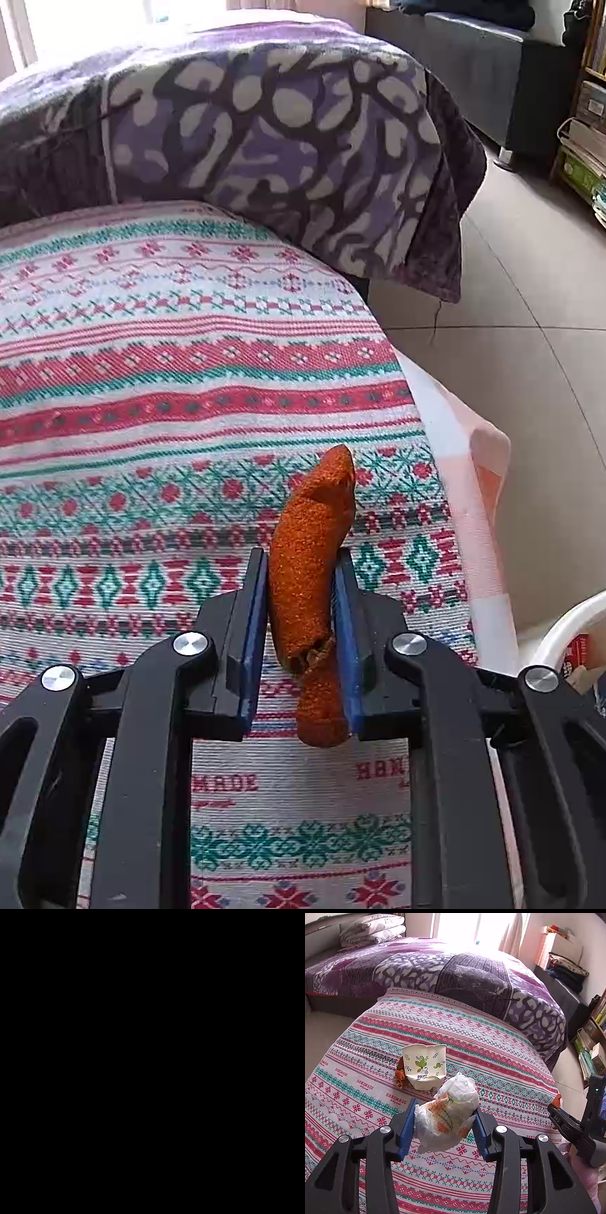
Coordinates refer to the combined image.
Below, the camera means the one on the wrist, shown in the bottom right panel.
Calculate the distance from the crumpled white tissue wad at (x=448, y=1113) to the crushed paper cup at (x=425, y=1066). In m, please.

0.177 m.

Which has more distance from the camera: the crushed paper cup at (x=425, y=1066) or the crumpled white tissue wad at (x=448, y=1113)?

The crushed paper cup.

How far would I have to move to get from the striped tablecloth at (x=492, y=1052) to point (x=496, y=1140) in a straight line, in m?

0.280 m.

Which one is more in the foreground, the striped tablecloth at (x=492, y=1052) or point (x=339, y=1069)?

Point (x=339, y=1069).

Which one's further back, the purple blanket at (x=446, y=968) or point (x=383, y=1137)?

The purple blanket at (x=446, y=968).

Which is more close to camera, point (x=479, y=1072) or point (x=496, y=1140)?

Point (x=496, y=1140).

What is the distance between the camera and point (x=482, y=1160), in m?

0.200 m.

Depth ordering question: point (x=495, y=1148) in front of point (x=432, y=1118) relative to the camera? (Y/N)

Y.

